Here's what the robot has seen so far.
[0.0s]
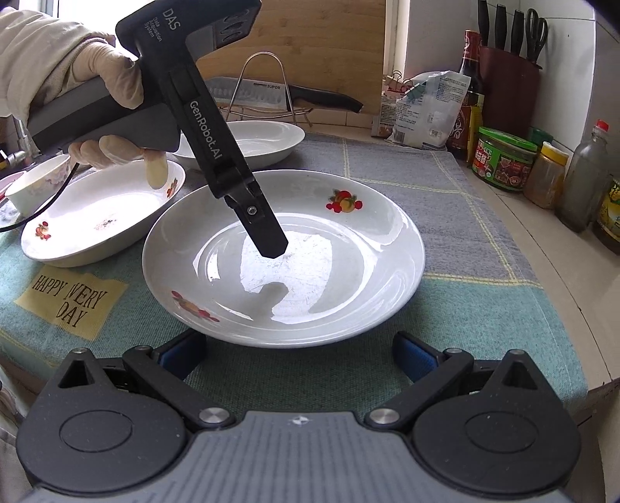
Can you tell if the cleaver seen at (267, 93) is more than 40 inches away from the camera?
No.
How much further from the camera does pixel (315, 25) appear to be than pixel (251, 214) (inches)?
8.4 inches.
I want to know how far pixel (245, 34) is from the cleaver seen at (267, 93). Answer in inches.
10.6 inches.
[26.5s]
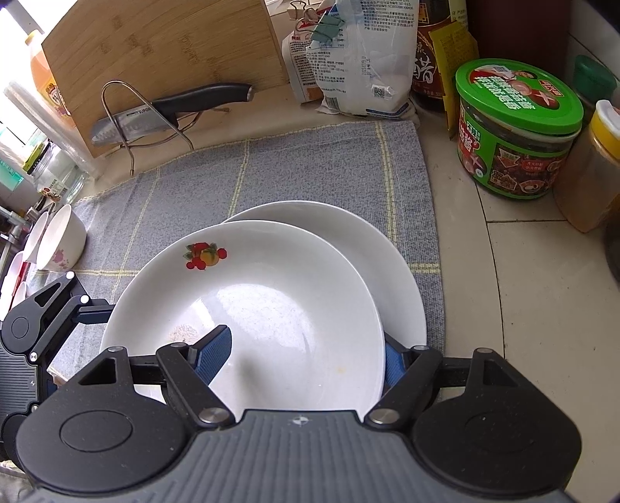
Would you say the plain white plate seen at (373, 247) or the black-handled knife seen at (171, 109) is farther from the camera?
The black-handled knife.
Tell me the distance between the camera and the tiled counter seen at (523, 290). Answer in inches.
6.0 inches.
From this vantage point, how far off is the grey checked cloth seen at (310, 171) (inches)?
10.0 inches.
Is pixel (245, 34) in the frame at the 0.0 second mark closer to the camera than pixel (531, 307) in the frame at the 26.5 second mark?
No.
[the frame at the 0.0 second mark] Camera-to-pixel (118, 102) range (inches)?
5.3 inches.
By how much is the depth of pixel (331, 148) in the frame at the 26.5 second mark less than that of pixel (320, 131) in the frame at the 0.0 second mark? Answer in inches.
9.0 inches.
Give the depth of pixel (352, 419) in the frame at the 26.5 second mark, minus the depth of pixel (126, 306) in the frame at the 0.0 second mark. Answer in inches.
-4.3 inches.
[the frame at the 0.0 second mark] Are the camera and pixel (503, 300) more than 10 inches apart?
No.
